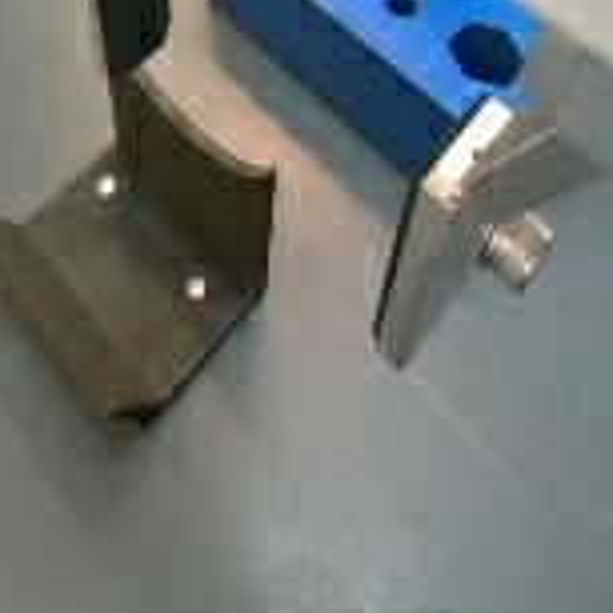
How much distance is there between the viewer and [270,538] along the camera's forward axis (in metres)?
0.289

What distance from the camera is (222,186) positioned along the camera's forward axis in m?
0.310

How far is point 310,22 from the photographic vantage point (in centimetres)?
38.7

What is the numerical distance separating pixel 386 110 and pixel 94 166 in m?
0.176

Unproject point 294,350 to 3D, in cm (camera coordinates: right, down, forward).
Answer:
(-0.7, 1.7, 33.2)

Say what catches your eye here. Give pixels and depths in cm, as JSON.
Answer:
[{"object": "fixture", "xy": [130, 270], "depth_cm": 33.2}]

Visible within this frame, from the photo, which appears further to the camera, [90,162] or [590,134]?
[90,162]

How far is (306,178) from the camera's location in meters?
0.384

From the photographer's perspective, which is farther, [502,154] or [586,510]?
[586,510]

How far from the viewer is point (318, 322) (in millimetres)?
341

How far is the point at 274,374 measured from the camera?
0.324 meters

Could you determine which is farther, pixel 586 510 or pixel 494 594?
pixel 586 510

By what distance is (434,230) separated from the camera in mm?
116

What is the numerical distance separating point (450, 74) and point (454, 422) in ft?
0.478

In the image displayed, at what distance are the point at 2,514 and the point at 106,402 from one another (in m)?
0.068

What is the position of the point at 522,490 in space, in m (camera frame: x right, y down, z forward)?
(0.102, 0.066, 0.315)

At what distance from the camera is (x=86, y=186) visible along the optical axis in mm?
352

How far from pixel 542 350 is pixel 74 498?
24.8 centimetres
